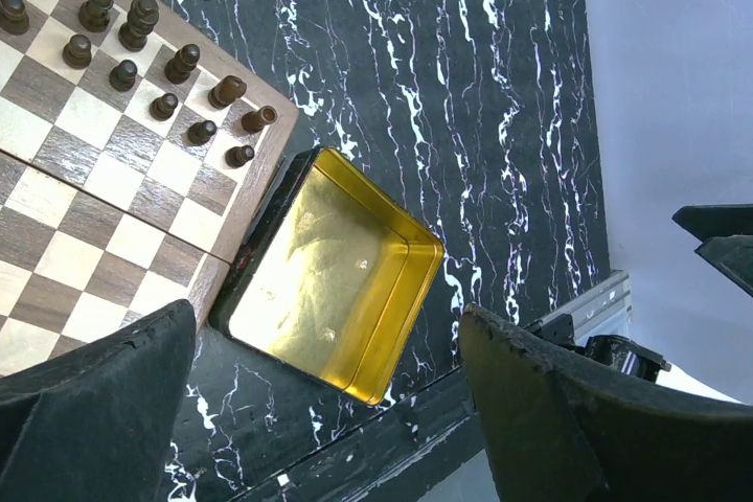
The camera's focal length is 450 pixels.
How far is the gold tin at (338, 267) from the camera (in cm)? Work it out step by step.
Physical size ≈ 17.7 cm
Opposite edges: (291, 365), (377, 188)
Size in pixels = √((377 − 291)² + (365 − 188)²) = 197 px
Depth = focal length × physical size ÷ size in pixels = 450 × 17.7 ÷ 197 = 40.4 cm
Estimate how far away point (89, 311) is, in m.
0.29
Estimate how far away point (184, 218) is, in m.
0.33
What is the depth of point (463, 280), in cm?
54.4
